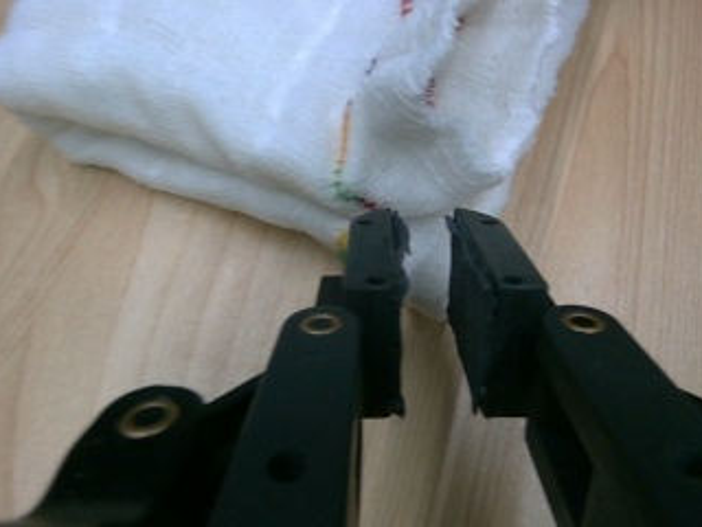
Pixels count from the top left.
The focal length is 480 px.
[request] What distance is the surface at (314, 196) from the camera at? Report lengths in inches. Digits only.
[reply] 4.4
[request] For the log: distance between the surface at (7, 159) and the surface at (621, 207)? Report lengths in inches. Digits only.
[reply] 7.2
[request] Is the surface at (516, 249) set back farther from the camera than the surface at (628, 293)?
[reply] No.
